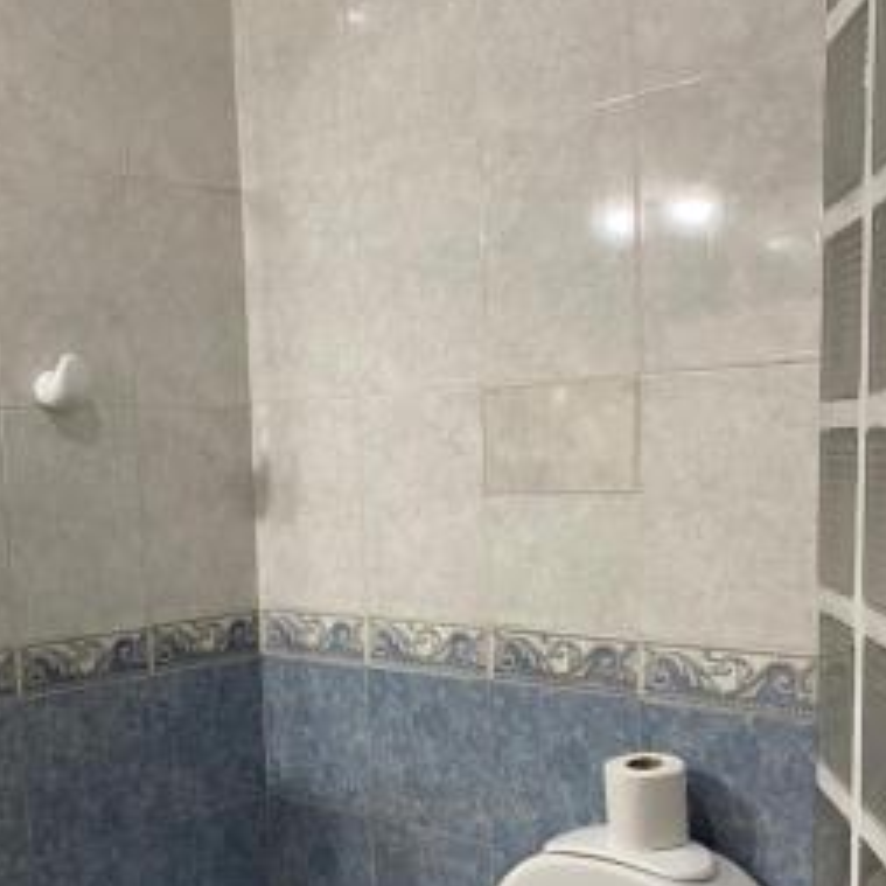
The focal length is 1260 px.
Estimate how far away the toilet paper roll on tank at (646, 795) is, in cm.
157.1
